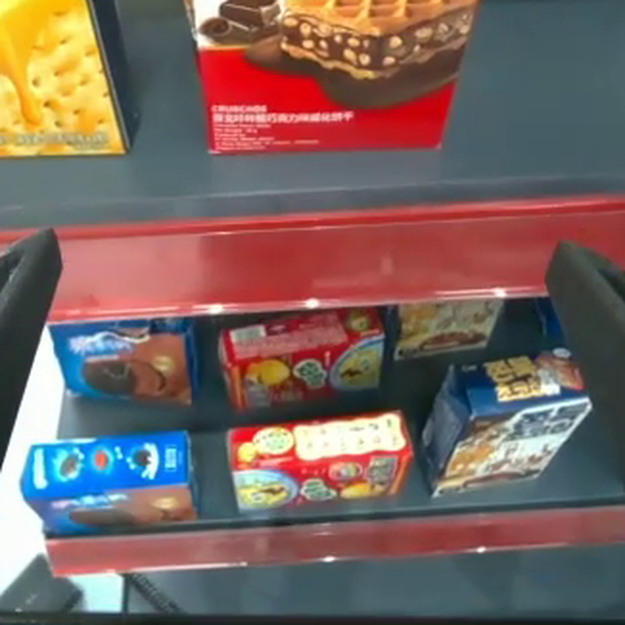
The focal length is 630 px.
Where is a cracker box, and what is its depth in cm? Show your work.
Pixel: (332, 18)
Edge pixels: (198, 46), (464, 46)
Apparent size = 464 - 198 = 266 px
True size: about 9.4 cm
Depth = focal length * true size / apparent size = 630 * 9.4 / 266 = 22.3 cm
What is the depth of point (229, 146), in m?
0.258
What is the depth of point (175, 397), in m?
0.631
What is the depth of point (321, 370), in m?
0.602
